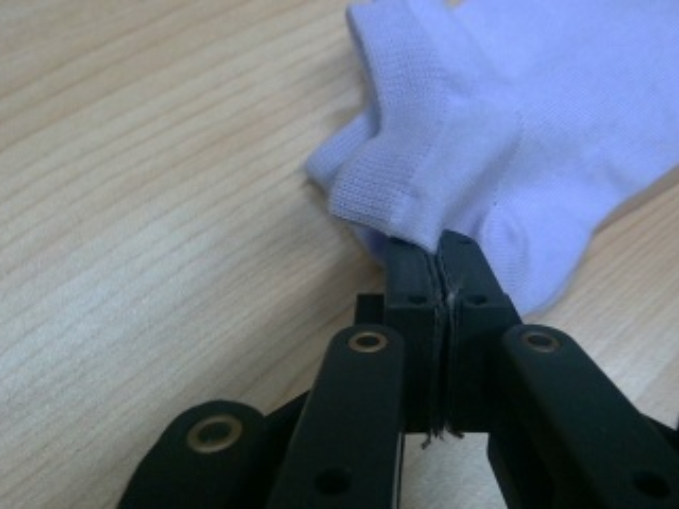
Input: How far into the scene is the spot at pixel column 410, row 170, counting from the camera?
Output: 3.7 inches
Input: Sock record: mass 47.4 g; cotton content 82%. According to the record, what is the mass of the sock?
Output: The recorded mass of the sock is 47.4 g.
Input: How far would I have to move to get from the sock at pixel column 590, row 117 to the ribbed cuff at pixel column 402, row 181 in a straight line?
Output: 2.8 inches
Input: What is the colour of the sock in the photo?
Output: Pale lavender
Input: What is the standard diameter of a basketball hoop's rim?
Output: 18 inches (about 46 cm)
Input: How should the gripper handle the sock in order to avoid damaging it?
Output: It should pinch the fabric gently but securely and lift it slowly, so that the knit is neither snagged nor overstretched.
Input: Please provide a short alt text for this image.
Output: A mechanical gripper closes at the edge of a sock lying on a wood-grain surface.
